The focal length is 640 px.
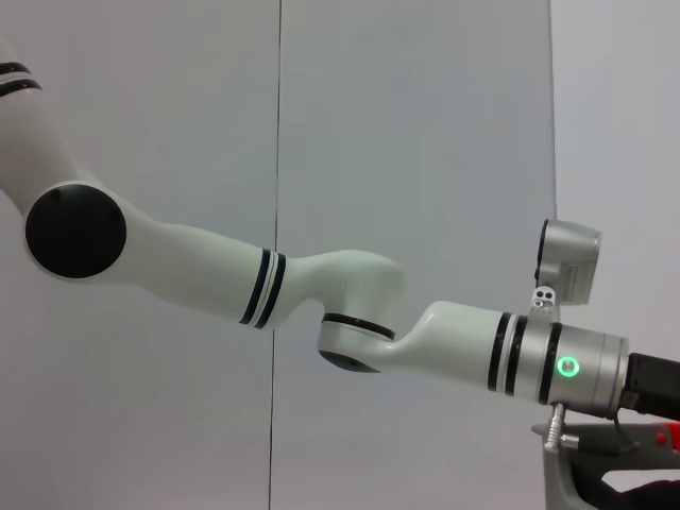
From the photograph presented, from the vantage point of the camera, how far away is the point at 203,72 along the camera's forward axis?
2.626 ft

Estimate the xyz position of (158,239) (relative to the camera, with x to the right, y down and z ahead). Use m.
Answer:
(-0.127, -0.012, 0.435)

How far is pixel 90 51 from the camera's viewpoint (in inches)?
29.89

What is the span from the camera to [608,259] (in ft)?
2.786

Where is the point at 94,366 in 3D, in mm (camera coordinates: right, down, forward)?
(-286, 123, 732)

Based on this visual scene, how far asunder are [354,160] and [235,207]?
17.0cm

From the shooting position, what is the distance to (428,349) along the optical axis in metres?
0.463

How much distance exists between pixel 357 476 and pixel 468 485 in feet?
0.482

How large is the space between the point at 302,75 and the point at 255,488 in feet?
1.696

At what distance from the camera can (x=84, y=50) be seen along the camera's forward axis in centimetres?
75.7

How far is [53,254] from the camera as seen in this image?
1.357 feet

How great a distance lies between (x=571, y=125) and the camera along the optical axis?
2.969 feet

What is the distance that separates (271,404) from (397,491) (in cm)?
19.3

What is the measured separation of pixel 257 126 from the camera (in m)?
0.815

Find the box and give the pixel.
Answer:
(595, 483)
